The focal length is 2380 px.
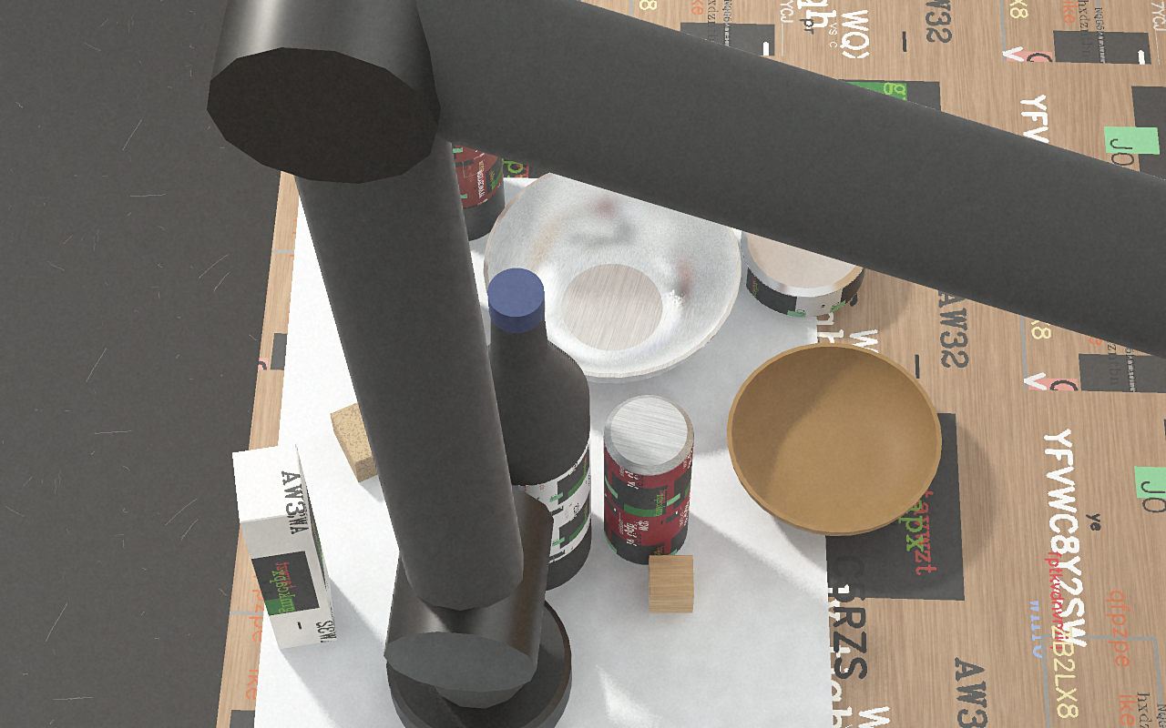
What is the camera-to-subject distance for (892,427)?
5.032 ft

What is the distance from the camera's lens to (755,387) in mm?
1528

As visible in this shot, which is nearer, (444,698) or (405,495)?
(405,495)

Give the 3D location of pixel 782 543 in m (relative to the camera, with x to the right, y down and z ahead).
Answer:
(0.126, 0.114, 1.504)

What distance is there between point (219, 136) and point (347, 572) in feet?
3.77

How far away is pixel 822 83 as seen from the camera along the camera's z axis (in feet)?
2.88

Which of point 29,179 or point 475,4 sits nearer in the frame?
point 475,4

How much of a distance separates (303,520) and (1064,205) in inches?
22.93

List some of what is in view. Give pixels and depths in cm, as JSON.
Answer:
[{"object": "box", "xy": [284, 544], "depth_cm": 134.6}]

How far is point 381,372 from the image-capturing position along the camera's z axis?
1.06 metres

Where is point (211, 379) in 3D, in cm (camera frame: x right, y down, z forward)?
(-37.6, 1.6, 240.6)

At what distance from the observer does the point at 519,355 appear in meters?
1.27

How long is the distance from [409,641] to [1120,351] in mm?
552

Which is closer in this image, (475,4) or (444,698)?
(475,4)

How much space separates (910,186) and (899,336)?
722 millimetres

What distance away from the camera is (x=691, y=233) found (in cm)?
158.5

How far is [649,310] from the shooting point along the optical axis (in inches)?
62.36

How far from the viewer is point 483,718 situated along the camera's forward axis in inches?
55.54
